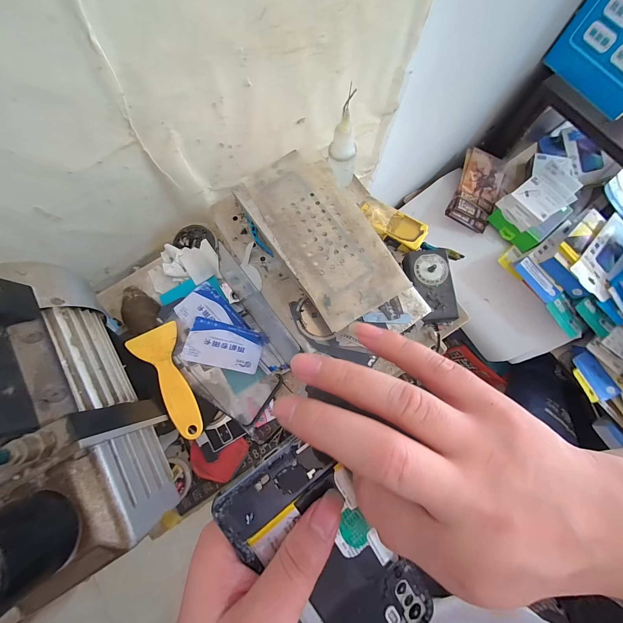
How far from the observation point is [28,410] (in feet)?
0.671

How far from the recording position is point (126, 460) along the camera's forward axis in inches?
9.07

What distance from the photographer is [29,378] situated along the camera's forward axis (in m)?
0.217

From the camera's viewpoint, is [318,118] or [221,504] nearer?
[221,504]

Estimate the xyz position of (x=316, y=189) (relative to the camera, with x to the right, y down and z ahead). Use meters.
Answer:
(0.005, -0.113, 0.254)

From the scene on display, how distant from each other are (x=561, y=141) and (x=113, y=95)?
1224 millimetres

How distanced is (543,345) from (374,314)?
30.01 inches

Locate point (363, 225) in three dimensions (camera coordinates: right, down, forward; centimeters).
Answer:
(4.7, -7.7, 24.6)

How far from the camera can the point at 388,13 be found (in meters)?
0.343

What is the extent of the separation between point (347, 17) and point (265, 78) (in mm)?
116

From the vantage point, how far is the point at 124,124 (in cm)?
28.8

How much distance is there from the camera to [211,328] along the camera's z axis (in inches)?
12.91

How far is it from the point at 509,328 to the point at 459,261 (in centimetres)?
24.2

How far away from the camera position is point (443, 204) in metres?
0.834

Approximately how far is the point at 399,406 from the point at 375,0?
451 millimetres

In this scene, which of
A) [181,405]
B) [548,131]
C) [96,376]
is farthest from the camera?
[548,131]

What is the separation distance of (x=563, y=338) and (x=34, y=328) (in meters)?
1.024

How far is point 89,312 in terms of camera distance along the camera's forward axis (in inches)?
11.41

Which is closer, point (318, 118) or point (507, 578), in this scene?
point (507, 578)

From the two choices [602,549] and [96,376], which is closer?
[602,549]

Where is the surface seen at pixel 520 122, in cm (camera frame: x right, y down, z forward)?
(55.5, -50.2, 73.1)

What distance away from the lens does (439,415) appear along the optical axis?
11.4 centimetres

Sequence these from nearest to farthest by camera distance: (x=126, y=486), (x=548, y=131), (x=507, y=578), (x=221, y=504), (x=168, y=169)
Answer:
(x=507, y=578), (x=221, y=504), (x=126, y=486), (x=168, y=169), (x=548, y=131)
